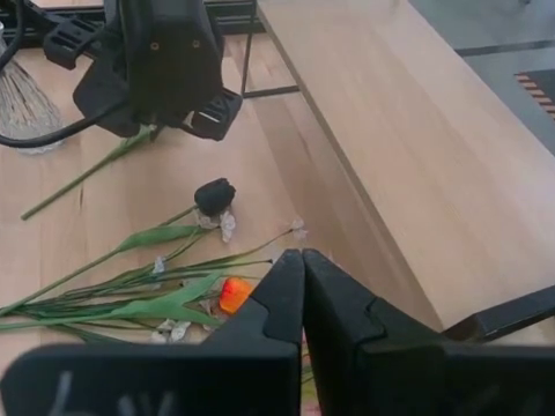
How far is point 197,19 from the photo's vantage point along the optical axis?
0.21m

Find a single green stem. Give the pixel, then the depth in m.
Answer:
(87,173), 0.431 m

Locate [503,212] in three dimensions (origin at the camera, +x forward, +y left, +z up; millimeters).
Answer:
(314, -184, -3)

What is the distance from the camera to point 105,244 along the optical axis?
391 mm

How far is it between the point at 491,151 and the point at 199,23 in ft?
0.93

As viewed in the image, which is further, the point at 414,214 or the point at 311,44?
the point at 311,44

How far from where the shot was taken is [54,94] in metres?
0.49

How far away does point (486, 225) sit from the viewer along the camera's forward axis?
0.30 metres

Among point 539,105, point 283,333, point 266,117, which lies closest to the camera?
point 283,333

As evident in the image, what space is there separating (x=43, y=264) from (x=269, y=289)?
377 mm

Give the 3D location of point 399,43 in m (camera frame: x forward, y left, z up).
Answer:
(0.425, -0.136, 0.185)

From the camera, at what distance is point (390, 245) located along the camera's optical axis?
286 millimetres

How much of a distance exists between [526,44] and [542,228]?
2908mm

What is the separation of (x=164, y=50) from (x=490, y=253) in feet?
0.89

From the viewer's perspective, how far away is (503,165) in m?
0.34

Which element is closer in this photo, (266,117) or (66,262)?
(66,262)

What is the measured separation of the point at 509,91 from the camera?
2.24 metres

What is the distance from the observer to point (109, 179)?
1.425 ft
